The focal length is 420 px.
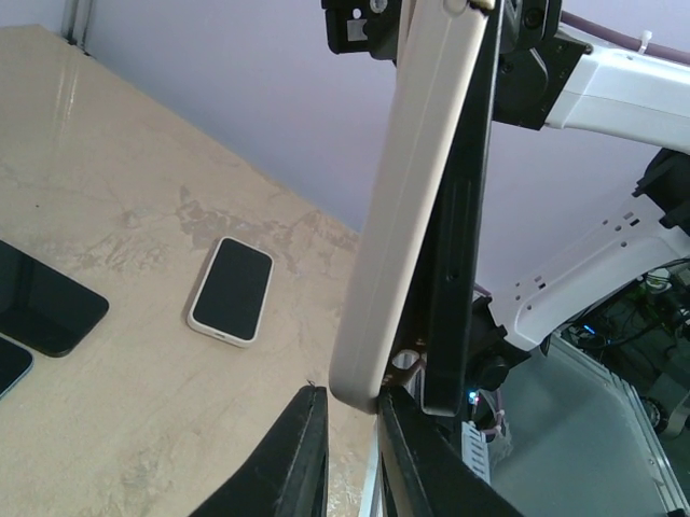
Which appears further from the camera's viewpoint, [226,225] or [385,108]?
[385,108]

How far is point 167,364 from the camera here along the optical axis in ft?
1.30

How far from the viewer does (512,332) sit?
0.46m

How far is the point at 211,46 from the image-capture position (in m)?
0.69

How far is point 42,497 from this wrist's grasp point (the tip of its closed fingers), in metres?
0.31

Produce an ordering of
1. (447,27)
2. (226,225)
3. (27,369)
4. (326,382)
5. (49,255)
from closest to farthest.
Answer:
(447,27)
(27,369)
(49,255)
(326,382)
(226,225)

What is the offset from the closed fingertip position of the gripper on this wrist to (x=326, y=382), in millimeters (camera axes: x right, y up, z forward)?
(-25, -107, 387)

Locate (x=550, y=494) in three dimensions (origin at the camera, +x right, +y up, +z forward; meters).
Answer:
(0.274, -0.316, 0.560)

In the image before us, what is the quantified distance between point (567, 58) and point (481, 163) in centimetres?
24.3

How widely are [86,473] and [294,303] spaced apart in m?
0.29

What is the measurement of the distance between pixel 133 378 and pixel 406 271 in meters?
0.37

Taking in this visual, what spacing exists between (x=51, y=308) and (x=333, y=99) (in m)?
0.52

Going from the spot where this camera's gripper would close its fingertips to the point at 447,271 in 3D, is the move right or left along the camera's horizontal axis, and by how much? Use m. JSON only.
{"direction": "right", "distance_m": 0.018}

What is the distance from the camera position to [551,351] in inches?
33.28

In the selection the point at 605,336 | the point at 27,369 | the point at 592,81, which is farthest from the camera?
the point at 605,336

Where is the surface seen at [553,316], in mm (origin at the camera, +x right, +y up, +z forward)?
(221, -60, 447)

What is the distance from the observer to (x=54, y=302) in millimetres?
368

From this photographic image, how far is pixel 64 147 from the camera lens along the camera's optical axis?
1.666ft

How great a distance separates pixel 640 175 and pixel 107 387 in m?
0.79

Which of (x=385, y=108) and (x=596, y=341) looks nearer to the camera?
(x=385, y=108)

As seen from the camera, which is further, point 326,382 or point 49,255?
point 326,382

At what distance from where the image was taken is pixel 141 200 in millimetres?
518

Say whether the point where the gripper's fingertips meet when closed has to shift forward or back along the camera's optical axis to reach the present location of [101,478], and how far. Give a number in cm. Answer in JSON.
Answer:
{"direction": "forward", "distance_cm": 21.3}

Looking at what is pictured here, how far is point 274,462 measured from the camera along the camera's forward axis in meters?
0.06

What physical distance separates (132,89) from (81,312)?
44.6 centimetres

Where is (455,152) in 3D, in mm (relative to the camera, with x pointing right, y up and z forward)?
(19, 19, 75)

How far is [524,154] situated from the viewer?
0.70 meters
